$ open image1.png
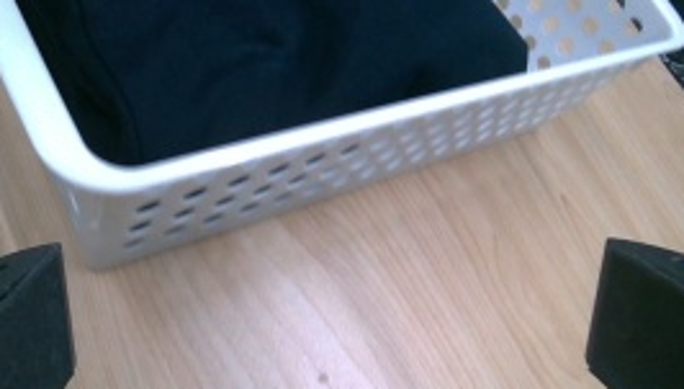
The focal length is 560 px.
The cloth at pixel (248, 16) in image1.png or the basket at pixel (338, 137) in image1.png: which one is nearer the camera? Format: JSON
{"value": "basket"}
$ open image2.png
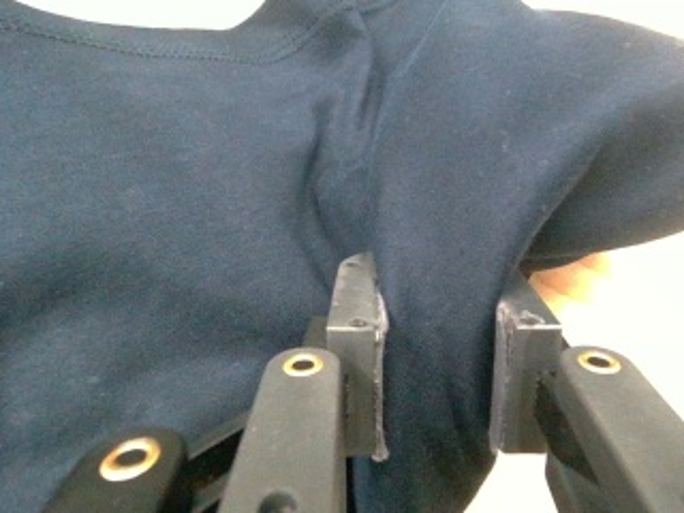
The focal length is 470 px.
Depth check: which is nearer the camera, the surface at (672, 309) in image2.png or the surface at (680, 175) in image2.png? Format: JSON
{"value": "surface at (680, 175) in image2.png"}
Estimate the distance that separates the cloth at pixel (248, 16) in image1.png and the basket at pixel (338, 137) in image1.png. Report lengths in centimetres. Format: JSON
{"value_cm": 8.5}
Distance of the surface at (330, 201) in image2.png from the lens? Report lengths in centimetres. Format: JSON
{"value_cm": 13.0}
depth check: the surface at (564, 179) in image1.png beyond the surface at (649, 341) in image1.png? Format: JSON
{"value": true}
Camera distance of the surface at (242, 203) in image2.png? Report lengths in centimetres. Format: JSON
{"value_cm": 11.8}
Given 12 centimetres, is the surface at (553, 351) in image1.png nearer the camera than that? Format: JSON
{"value": false}
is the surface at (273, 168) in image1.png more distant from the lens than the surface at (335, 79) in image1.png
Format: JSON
{"value": false}
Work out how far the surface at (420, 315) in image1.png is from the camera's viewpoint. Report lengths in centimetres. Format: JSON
{"value_cm": 24.8}
